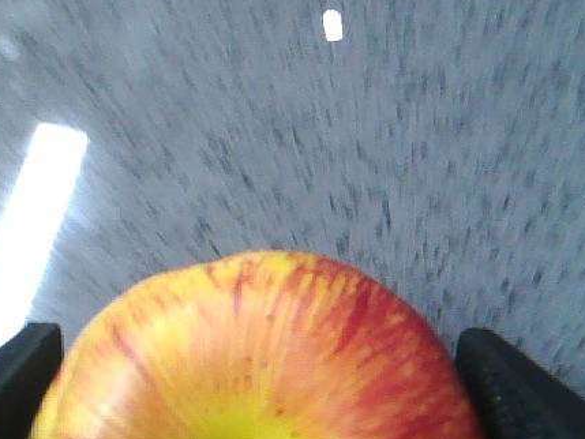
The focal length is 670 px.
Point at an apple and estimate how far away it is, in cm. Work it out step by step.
Pixel: (257, 405)
Opposite edges: (42, 403), (469, 403)
Size in pixels = 469 - 42 = 427 px
Real size ≈ 6.0 cm
Depth = focal length × real size / size in pixels = 670 × 6.0 / 427 = 9.4 cm
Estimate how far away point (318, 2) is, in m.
0.21
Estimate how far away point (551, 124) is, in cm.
19.2
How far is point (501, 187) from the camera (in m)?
0.19
